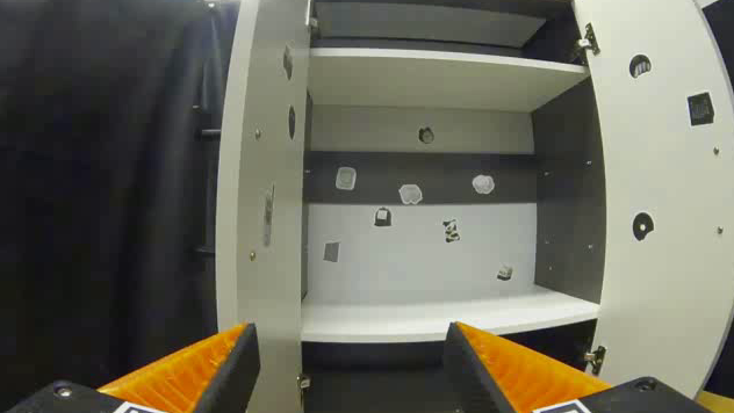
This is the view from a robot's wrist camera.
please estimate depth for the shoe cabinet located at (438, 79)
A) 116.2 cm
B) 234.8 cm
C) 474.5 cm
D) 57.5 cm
D

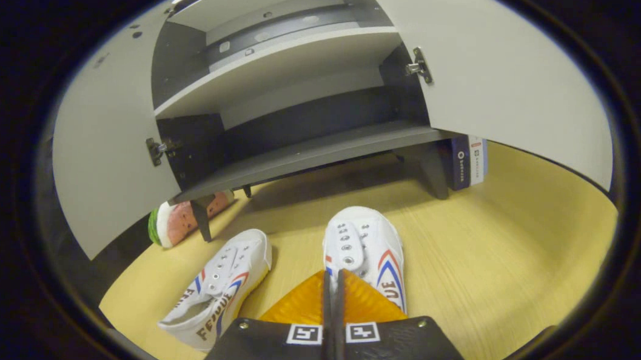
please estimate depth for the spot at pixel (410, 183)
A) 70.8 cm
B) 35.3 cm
B

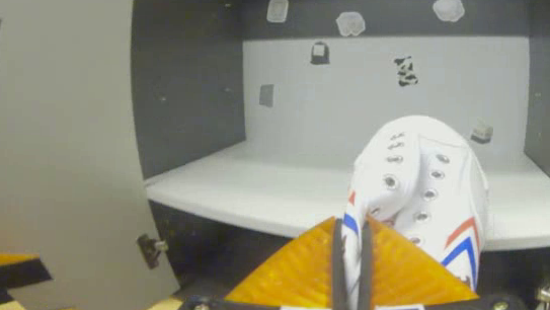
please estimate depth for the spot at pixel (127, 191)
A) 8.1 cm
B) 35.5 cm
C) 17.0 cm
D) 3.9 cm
B

